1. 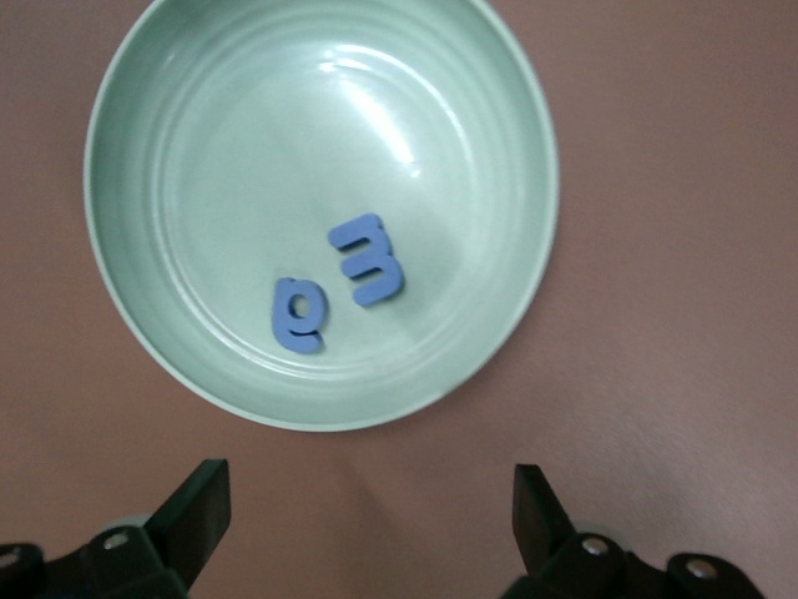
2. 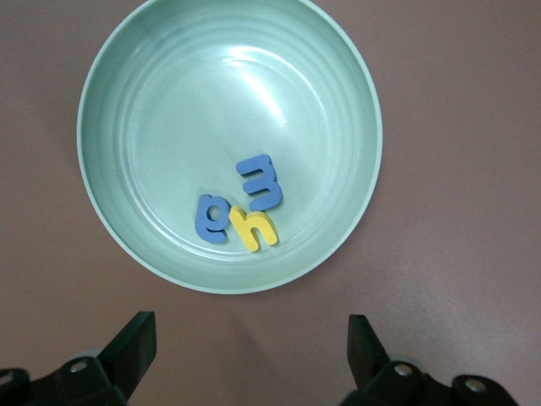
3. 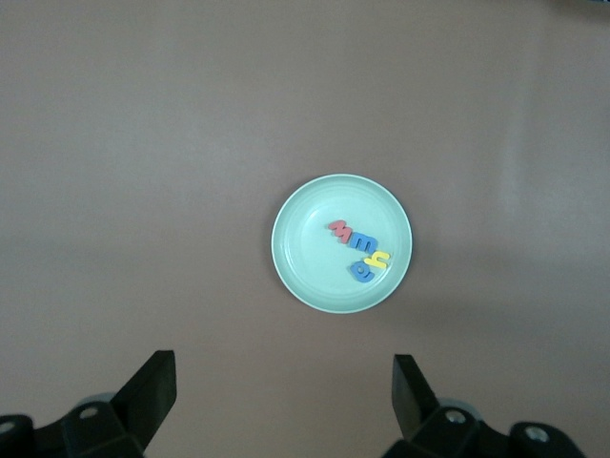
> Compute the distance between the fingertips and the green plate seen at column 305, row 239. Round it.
About 15 inches
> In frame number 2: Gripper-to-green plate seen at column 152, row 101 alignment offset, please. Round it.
Left: 3 inches and up: 5 inches
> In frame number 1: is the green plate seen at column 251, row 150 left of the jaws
Yes
